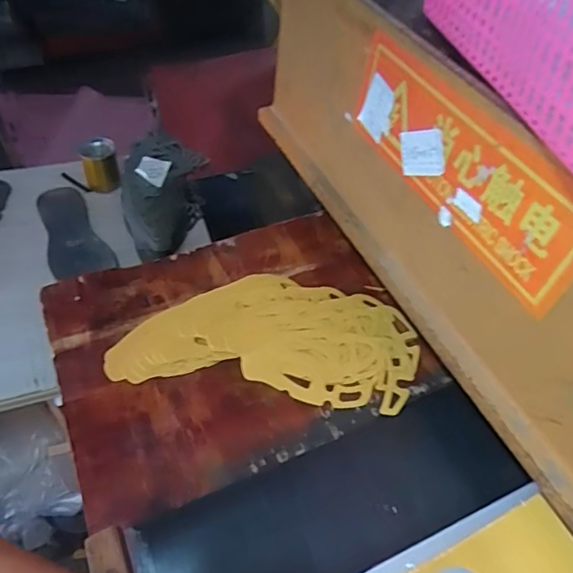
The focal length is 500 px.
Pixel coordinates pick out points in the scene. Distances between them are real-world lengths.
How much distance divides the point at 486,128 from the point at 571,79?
113 mm

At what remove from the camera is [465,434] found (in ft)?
1.992

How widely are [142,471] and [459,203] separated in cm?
46.2

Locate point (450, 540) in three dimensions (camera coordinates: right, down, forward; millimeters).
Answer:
(168, 261, 510)

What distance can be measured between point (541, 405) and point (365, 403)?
20.7 cm

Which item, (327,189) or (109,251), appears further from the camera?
(109,251)

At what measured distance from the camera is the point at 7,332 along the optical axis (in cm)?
82.6

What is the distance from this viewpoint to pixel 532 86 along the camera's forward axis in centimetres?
40.7

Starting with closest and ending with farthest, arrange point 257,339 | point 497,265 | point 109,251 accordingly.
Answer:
point 497,265 → point 257,339 → point 109,251

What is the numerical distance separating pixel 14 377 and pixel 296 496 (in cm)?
49.2

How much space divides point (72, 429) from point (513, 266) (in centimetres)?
52.9

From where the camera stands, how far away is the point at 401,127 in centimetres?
58.2

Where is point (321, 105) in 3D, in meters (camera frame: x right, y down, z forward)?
(0.051, -0.262, 0.718)

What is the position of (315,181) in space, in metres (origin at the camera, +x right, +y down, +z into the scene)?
(0.046, -0.168, 0.796)

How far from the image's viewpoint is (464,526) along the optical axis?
20.48 inches

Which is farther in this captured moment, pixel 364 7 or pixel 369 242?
pixel 369 242

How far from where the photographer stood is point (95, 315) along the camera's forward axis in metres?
0.697

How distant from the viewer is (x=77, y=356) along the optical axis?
26.06 inches

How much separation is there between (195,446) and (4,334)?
43.9cm

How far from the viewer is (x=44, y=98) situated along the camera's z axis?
2.230 meters

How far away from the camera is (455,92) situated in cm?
49.4

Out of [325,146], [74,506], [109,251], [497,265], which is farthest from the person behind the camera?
[74,506]

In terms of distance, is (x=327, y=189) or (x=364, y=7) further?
(x=327, y=189)
